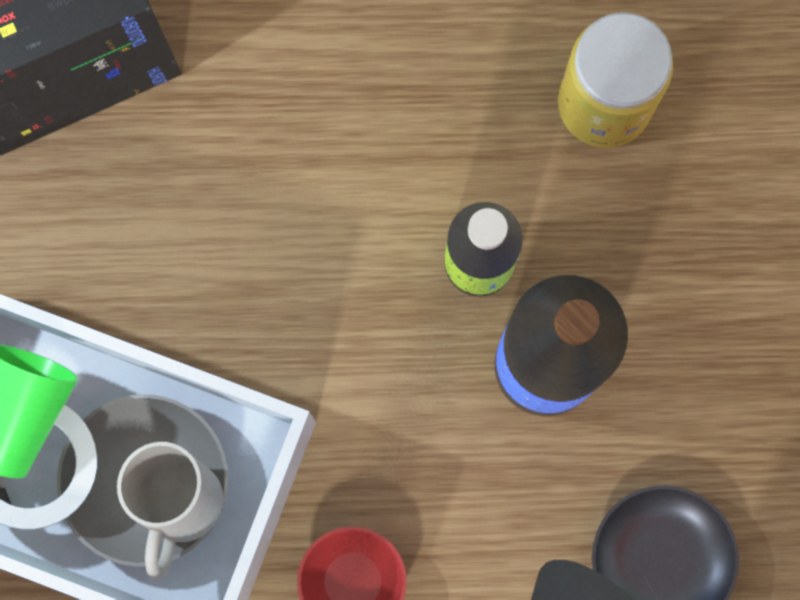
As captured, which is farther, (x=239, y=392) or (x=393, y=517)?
(x=393, y=517)

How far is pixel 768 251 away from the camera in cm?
164.6

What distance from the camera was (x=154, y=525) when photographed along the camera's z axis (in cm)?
149.6

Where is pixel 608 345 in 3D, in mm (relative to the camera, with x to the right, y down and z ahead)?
(150, 33, 1373)

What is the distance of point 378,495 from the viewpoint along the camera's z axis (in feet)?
5.31

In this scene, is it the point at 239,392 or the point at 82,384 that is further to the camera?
the point at 82,384

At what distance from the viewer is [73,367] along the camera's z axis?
5.353 ft

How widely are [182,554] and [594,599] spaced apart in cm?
50.7

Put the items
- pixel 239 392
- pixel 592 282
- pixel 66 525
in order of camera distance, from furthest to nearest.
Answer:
pixel 66 525
pixel 239 392
pixel 592 282

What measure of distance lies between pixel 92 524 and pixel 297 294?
26.0 centimetres

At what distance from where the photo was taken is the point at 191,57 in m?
1.67

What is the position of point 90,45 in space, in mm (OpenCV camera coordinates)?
(-241, -198, 1486)

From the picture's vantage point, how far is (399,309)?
164.0 centimetres

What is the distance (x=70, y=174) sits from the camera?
1.66 meters

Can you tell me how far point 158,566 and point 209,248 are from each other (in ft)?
0.95

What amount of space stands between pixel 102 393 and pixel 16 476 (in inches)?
5.62

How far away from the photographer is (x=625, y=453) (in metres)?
1.62
